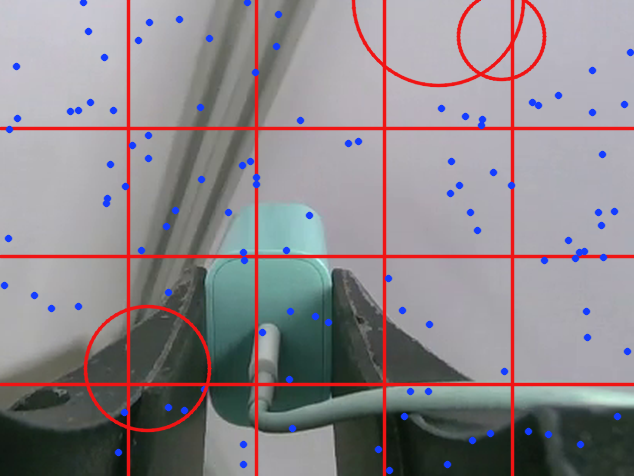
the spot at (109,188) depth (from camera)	33.4 cm
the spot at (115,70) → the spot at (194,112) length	5.7 cm
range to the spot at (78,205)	32.7 cm
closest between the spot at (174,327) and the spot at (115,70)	the spot at (174,327)
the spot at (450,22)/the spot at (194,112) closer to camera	the spot at (450,22)
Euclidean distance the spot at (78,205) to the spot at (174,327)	25.6 cm
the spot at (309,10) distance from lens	25.5 cm
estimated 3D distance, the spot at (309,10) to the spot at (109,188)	15.5 cm
